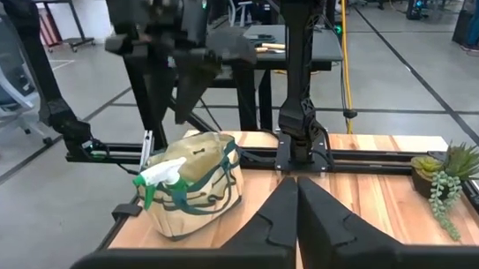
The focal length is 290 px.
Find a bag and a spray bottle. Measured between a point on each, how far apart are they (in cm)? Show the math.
Bag: pixel (182, 212), depth: about 49.7 cm
Spray bottle: pixel (162, 173), depth: about 47.3 cm
Gap across the image: about 7.5 cm
Depth gap = 49.7 - 47.3 = 2.4 cm
Distance = sqrt(gap across the image^2 + depth gap^2) = sqrt(7.5^2 + 2.4^2) = 7.9 cm
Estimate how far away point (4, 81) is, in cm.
226.6
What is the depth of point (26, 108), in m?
2.417
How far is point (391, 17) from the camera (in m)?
6.587
